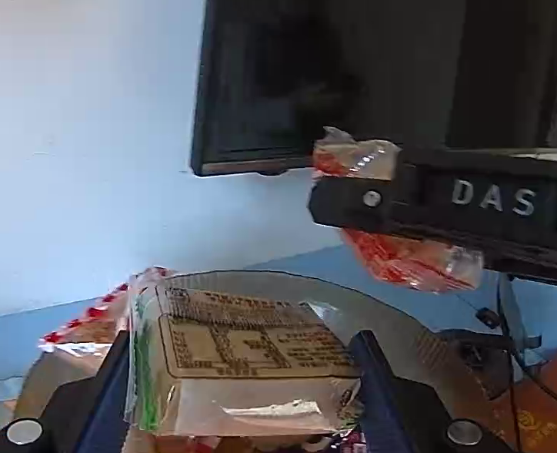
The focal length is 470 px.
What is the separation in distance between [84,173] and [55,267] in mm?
86

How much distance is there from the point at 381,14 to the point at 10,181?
298 mm

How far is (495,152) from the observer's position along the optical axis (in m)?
0.47

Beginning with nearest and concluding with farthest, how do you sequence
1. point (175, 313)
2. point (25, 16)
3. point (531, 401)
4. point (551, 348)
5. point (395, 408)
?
point (395, 408) → point (175, 313) → point (25, 16) → point (531, 401) → point (551, 348)

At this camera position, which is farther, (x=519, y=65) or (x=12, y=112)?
(x=519, y=65)

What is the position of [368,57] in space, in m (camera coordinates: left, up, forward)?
(-0.065, 0.120, 0.320)

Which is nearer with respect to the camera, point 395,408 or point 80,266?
point 395,408

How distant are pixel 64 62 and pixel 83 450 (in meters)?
0.30

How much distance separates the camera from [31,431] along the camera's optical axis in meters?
0.07

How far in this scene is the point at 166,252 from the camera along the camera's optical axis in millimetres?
425

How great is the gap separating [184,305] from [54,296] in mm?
306

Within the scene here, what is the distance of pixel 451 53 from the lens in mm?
370

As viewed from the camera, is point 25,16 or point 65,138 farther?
point 65,138

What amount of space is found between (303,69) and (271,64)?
2.5 cm

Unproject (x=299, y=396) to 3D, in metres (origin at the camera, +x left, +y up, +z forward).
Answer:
(-0.005, -0.036, 0.096)

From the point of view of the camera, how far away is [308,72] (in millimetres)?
298

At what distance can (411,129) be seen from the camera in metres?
0.38

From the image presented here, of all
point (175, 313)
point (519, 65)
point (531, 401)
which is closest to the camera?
point (175, 313)

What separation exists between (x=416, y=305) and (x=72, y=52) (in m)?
0.38

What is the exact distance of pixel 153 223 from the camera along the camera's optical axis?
15.87 inches

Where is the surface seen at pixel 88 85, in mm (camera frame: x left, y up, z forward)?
(137, 104, 317)

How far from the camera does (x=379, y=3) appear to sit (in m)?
0.30

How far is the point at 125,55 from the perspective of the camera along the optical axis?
322mm
